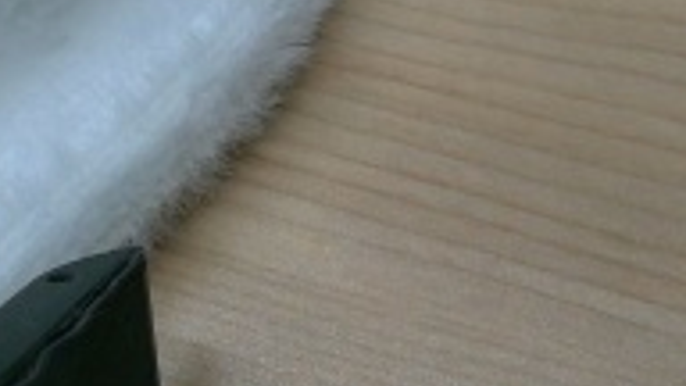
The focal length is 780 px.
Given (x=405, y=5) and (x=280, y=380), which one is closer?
(x=280, y=380)

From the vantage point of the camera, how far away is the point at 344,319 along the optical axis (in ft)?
0.341

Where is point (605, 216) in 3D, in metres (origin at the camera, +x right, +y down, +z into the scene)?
(0.038, 0.003, 0.108)

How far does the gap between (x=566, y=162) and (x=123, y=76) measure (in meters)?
0.065

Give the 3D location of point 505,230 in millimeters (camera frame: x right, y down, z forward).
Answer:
(23, 5, 109)

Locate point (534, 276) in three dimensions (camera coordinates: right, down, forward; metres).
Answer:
(0.026, 0.012, 0.104)

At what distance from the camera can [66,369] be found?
0.229 ft

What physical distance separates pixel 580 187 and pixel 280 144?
0.045 meters

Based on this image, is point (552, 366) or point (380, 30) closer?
point (552, 366)

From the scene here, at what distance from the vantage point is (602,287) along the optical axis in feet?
0.337

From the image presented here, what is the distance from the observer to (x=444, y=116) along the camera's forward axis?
12.0cm

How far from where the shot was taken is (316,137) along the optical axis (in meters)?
0.120

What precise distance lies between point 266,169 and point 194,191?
1.1 centimetres

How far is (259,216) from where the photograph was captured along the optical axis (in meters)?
0.114

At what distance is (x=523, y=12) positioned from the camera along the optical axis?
13.0 centimetres

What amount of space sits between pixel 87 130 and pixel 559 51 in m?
0.073

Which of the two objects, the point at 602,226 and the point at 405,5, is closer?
the point at 602,226

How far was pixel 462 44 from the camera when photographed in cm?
12.7

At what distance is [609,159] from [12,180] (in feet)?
0.272

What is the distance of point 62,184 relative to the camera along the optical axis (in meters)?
0.107
